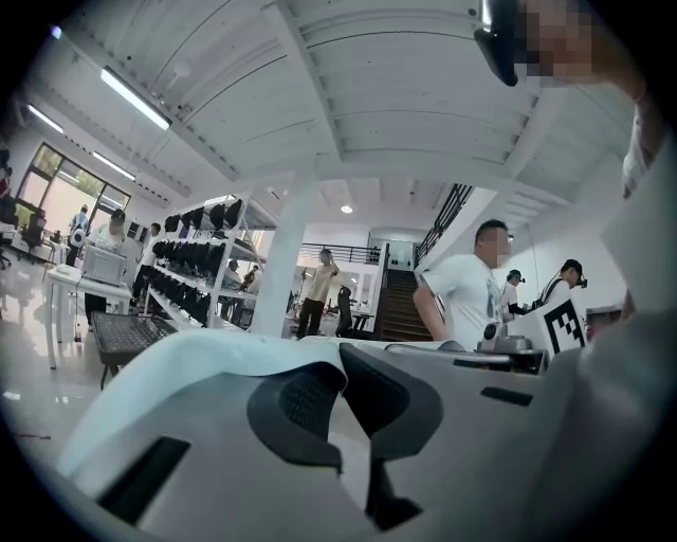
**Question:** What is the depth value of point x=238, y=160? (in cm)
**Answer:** Approximately 205.9 cm.

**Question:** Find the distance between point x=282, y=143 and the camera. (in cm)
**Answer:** Approximately 173.8 cm.

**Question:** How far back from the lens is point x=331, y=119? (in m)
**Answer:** Approximately 1.290 m.

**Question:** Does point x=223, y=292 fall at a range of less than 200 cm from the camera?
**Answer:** Yes.

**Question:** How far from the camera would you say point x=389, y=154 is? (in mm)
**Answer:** Approximately 1600 mm.

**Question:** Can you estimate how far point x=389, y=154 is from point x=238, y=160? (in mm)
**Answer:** Approximately 2290 mm.

